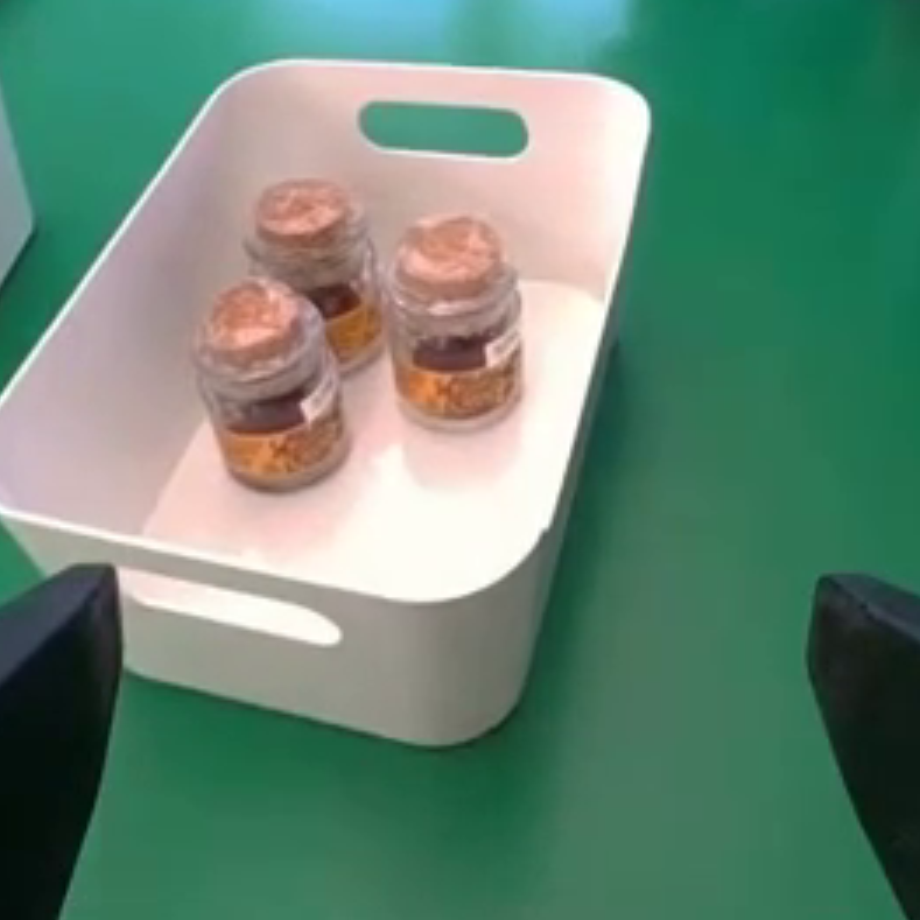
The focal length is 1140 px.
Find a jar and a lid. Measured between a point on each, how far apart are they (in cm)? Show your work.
Jar: pixel (267, 369), depth ≈ 31.9 cm
Lid: pixel (453, 246), depth ≈ 33.0 cm
Gap in the image plane ≈ 6.4 cm
Depth gap = 33.0 − 31.9 = 1.1 cm
Distance = √(gap in the image plane² + depth gap²) = √(6.4² + 1.1²) = 6.5 cm
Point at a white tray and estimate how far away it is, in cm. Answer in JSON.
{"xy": [330, 603], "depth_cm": 24.1}
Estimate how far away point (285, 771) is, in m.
0.296
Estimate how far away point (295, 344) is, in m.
0.320
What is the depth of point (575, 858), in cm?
27.0
